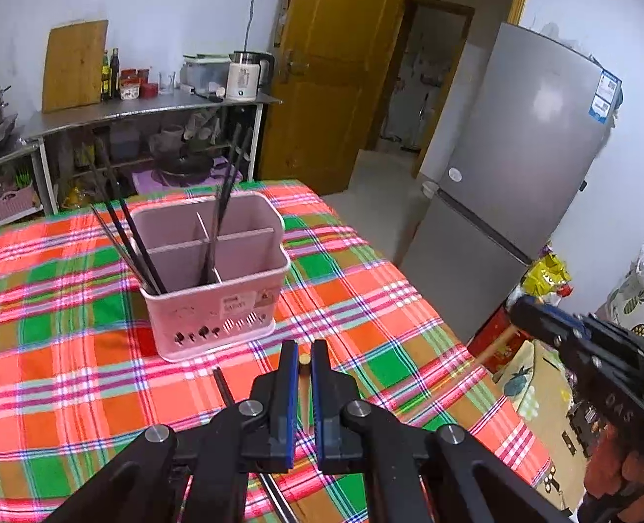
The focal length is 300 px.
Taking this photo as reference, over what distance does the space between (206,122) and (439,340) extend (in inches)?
63.18

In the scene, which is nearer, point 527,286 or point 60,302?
point 60,302

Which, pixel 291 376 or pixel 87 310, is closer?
pixel 291 376

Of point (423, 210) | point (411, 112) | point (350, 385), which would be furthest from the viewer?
point (411, 112)

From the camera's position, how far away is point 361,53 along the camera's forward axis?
1.550 metres

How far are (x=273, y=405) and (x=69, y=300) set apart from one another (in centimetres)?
38.3

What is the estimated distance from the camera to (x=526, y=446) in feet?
0.971

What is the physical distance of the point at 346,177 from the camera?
2.288 m

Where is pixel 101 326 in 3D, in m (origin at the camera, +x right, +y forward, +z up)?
(-0.266, 0.288, -0.077)

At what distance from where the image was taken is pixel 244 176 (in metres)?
1.543

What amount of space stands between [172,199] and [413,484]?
59.9cm

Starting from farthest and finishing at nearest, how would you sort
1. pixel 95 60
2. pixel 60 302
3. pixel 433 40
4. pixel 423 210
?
1. pixel 433 40
2. pixel 423 210
3. pixel 95 60
4. pixel 60 302

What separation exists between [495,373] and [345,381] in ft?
5.032

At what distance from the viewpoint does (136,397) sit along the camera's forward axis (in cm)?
24.8

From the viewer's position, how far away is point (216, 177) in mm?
1410

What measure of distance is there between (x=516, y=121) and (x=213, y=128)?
150.2 cm

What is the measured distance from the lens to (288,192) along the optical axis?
656 millimetres

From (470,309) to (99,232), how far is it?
4.322 feet

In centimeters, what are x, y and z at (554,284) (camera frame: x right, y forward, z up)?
(100.9, 101.8, -8.8)

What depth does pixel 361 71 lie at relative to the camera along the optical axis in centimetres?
165.4

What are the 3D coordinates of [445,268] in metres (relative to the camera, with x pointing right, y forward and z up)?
(0.536, 1.235, -0.028)

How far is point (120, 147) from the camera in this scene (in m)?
1.206
